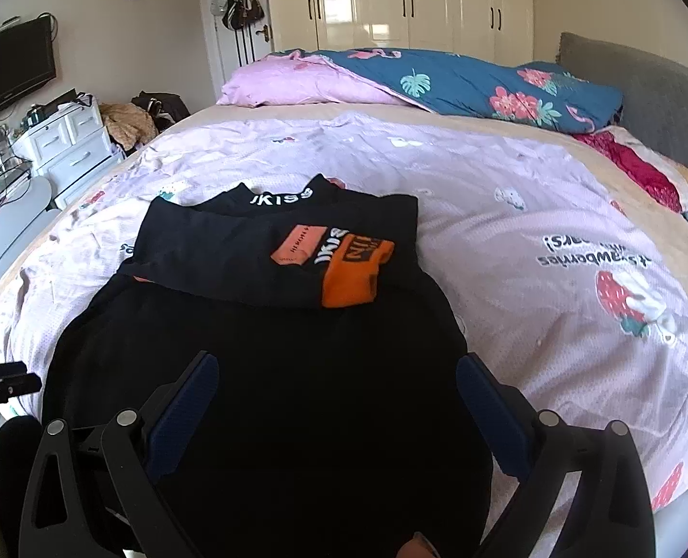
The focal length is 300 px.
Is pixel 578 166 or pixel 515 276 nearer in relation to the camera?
pixel 515 276

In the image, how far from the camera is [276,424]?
0.180 meters

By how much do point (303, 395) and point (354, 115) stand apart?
2.424 feet

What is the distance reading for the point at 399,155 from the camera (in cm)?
53.7

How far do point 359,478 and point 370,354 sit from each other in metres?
0.095

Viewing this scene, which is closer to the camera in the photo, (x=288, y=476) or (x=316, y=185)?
(x=288, y=476)

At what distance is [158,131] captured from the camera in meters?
1.545

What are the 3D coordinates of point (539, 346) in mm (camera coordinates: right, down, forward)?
(173, 60, 214)

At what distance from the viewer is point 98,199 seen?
0.513 meters

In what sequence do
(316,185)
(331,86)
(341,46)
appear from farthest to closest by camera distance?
(341,46)
(331,86)
(316,185)

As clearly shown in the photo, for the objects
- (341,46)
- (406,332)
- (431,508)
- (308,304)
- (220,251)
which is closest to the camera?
(431,508)

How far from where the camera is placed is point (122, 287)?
0.283 meters

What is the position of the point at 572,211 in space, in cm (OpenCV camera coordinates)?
(36.8, -10.6, 35.9)

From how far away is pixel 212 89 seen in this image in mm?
2761

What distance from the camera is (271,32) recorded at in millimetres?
2123

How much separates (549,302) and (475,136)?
530 mm

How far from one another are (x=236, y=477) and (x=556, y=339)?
10.74 inches

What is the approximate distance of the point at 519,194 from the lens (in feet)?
1.405

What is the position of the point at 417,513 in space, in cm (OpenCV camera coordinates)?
(4.4, 13.7, 12.7)

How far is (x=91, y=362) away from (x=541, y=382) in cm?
40.8

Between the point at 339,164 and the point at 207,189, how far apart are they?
9.81 inches

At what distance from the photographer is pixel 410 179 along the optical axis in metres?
0.468

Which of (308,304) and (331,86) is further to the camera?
(331,86)
